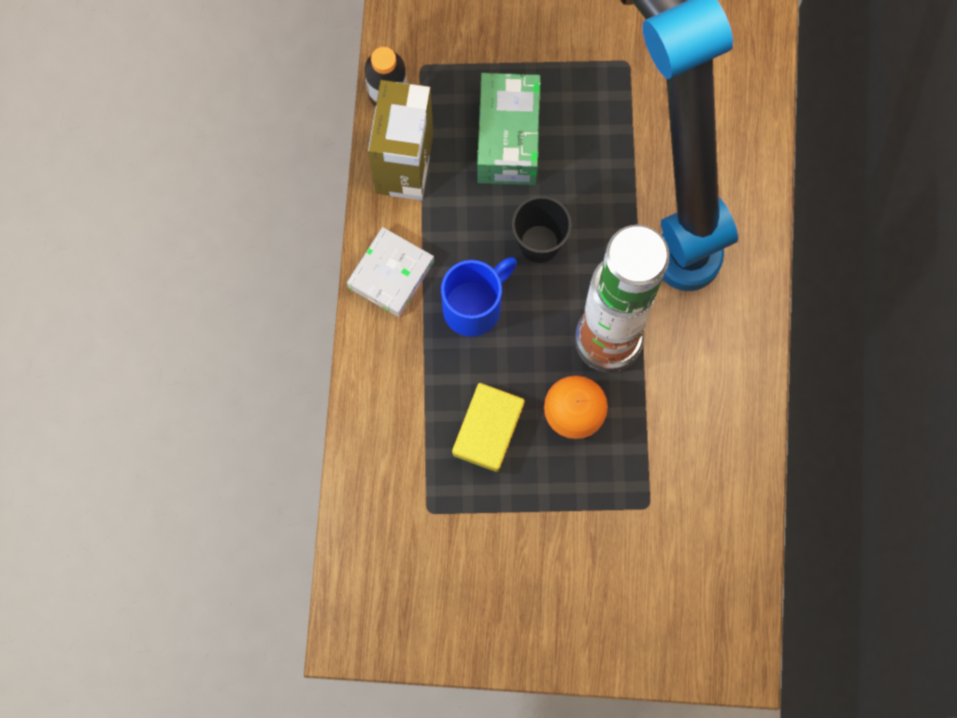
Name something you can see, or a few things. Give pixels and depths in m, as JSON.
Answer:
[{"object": "can", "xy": [633, 268], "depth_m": 1.764}, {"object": "box", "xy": [391, 272], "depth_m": 2.128}]

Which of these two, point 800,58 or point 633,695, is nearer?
point 633,695

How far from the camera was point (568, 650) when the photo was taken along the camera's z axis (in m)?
2.047

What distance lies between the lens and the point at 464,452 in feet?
6.797

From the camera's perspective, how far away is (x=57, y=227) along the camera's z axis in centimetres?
283.1

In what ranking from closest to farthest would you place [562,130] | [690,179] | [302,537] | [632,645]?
[690,179]
[632,645]
[562,130]
[302,537]

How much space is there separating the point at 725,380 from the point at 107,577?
1.114m

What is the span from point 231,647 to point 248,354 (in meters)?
0.474

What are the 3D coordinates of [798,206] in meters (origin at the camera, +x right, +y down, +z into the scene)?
(0.527, -0.252, 2.791)

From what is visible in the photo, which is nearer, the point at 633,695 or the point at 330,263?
the point at 633,695

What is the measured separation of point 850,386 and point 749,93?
0.416 meters

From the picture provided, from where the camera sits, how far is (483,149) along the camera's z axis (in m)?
2.119

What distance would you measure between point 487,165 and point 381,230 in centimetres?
15.7

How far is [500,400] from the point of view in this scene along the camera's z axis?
82.15 inches

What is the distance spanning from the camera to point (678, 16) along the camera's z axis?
1719 mm

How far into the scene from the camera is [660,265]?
1765 millimetres

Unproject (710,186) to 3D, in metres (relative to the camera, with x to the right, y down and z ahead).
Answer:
(0.265, -0.197, 1.935)

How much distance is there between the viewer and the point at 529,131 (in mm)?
2124
